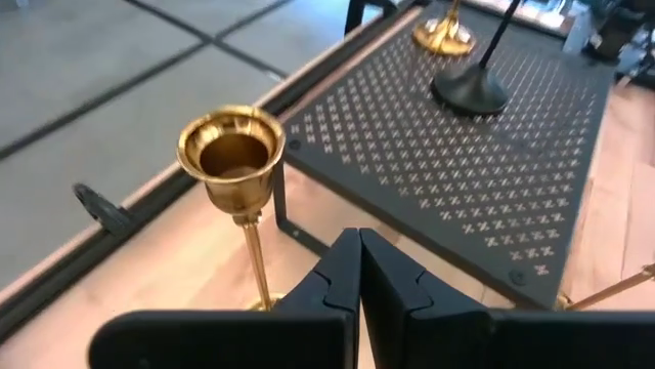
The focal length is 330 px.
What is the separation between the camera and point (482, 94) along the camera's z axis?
0.983 ft

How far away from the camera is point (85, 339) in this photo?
0.953 feet

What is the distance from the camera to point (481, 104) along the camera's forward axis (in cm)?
29.7

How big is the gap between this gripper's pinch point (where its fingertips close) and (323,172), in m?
0.140

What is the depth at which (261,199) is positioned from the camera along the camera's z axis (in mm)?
120

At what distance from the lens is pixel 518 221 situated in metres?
0.233

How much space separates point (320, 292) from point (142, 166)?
1.608 meters

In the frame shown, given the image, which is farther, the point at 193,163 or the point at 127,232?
the point at 127,232

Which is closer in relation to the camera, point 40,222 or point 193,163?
point 193,163

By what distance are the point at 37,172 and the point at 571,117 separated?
1.824 m

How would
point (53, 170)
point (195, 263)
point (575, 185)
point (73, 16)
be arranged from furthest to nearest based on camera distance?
point (73, 16) → point (53, 170) → point (195, 263) → point (575, 185)

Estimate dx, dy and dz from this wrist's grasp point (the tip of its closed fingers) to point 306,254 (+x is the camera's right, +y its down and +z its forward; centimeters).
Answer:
(-3.5, 5.3, 25.2)

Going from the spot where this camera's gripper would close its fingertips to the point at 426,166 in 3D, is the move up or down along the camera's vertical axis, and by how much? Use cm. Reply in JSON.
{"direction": "up", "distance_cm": 3.6}

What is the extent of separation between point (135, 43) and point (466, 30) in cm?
224.1

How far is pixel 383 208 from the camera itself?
230 millimetres

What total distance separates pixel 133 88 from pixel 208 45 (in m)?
0.561

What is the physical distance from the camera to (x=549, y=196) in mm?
249

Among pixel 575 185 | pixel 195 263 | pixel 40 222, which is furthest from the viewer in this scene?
pixel 40 222

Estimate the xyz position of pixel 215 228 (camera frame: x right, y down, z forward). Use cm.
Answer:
(-12.8, 4.4, 36.9)

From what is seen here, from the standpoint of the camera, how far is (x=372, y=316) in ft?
0.277

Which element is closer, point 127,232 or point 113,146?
point 127,232

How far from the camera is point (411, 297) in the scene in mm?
62

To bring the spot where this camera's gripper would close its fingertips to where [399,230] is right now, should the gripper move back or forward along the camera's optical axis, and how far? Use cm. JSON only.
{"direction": "forward", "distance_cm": 11.9}

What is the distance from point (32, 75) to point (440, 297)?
2428mm

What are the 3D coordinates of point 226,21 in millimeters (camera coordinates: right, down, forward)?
(-718, -1161, 2291)

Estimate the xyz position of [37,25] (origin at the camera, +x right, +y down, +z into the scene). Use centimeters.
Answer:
(-182.5, -101.6, 205.1)

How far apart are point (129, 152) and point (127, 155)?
0.021 m
